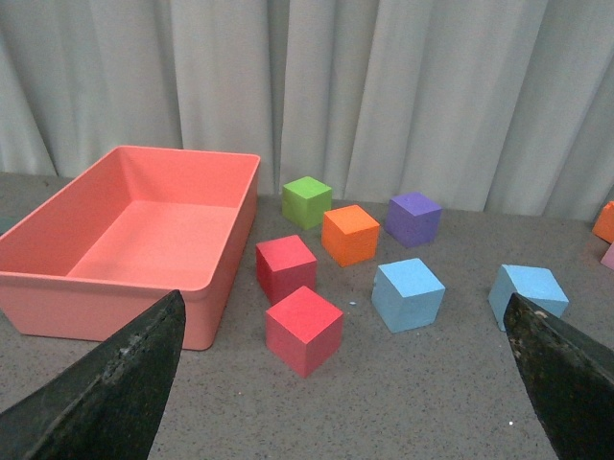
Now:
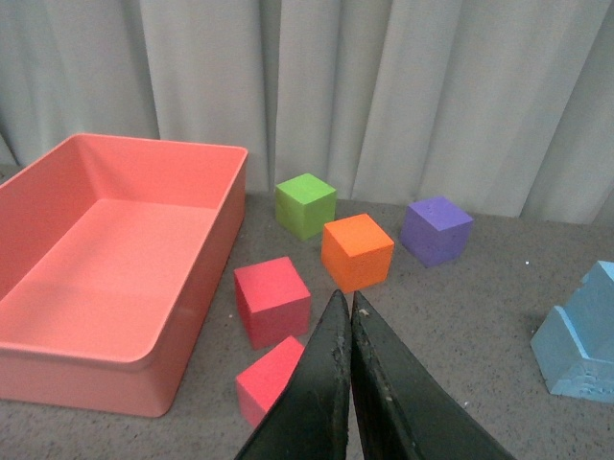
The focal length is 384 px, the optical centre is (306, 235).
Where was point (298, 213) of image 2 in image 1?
[302, 206]
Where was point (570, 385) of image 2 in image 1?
hidden
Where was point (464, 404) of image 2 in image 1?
[436, 339]
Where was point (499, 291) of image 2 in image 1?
[465, 264]
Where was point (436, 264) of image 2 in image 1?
[414, 246]
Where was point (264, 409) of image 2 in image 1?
[288, 330]
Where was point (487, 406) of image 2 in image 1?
[453, 340]
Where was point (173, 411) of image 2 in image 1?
[214, 346]
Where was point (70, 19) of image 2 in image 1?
[117, 55]
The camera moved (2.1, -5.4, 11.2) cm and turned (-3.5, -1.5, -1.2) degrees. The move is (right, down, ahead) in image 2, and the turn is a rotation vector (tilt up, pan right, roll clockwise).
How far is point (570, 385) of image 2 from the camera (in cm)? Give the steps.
Match in image 1: hidden, so can't triangulate
Depth by eye ~ 34.6 cm
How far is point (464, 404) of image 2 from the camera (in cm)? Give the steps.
Match in image 1: (436, 339)
Lens distortion: small
With the camera's turn undone = (436, 339) rotated by (3.5, 1.5, 1.2) degrees = (443, 318)
Shift in y = 318 - 404 = -86 px
Pixels from centre = 318 - 235 = 83 px
Depth = (focal length * move down - pixels from centre * move ahead) / shift = (384 * (-5.4) - 83 * 11.2) / (-86) = (-2073.6 - 929.6) / (-86) = -3003.2 / (-86) = 34.9 cm
